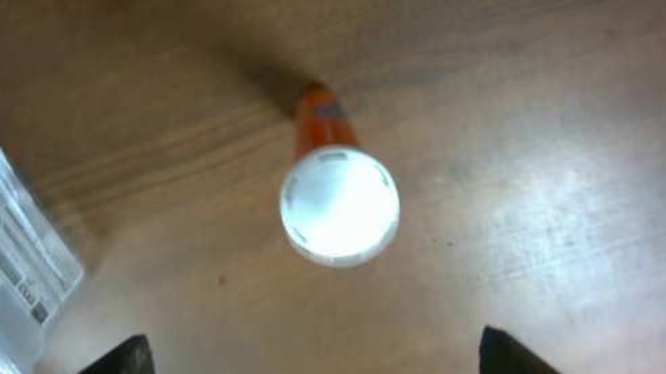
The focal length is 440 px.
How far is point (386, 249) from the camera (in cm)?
28.7
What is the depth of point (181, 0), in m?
0.230
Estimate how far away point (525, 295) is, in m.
0.300
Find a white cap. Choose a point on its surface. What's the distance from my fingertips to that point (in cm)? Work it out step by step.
Where the fingertips would meet: at (298, 359), depth ≈ 9.5 cm
White cap: at (340, 199), depth ≈ 12.7 cm
Ahead = object depth - fingertip depth = 12.7 - 9.5 = 3.2 cm
Right of the fingertips ≈ 1.2 cm
Down from the fingertips ≈ -3.4 cm
Total distance = √(ahead² + right² + down²) = √(3.2² + 1.2² + (-3.4)²) = 4.8 cm
